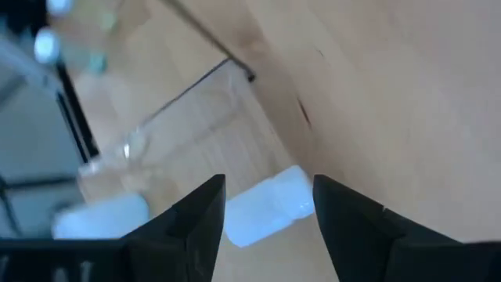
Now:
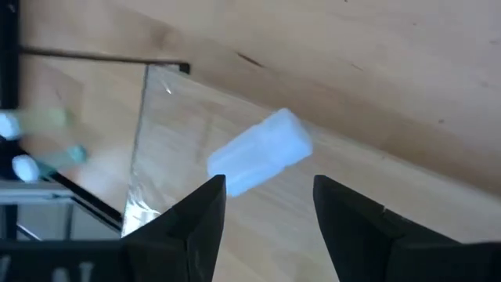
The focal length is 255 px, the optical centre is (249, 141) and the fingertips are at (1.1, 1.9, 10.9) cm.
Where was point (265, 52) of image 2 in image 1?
[321, 116]
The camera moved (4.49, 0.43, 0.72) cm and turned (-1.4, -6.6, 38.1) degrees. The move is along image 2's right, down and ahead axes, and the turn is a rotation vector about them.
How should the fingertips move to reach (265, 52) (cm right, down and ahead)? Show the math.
In image 1: (321, 116)
Lens distortion: small
Without the rotation = (321, 116) rotated by (1.4, 6.6, -38.1) degrees = (318, 59)
Shift in x = 318 - 265 = 53 px
Pixels from centre = 318 - 249 = 69 px
Depth = (focal length × move right - pixels from centre × move ahead) / shift = (255 × 4.49 - 69 × 0.72) / 53 = (1144.95 - 49.68) / 53 = 1095.27 / 53 = 20.7 cm
Right of the camera = (x - centre x) × depth / focal length = (265 - 249) × 20.7 / 255 = 1.3 cm
Down from the camera = (y - centre y) × depth / focal length = (52 - 141) × 20.7 / 255 = -7.2 cm
Offset = (right, down, depth) - fingertips = (1.3, -7.2, 20.7) - (1.1, 1.9, 10.9) = (0.2, -9.1, 9.8) cm
Between the fingers? no
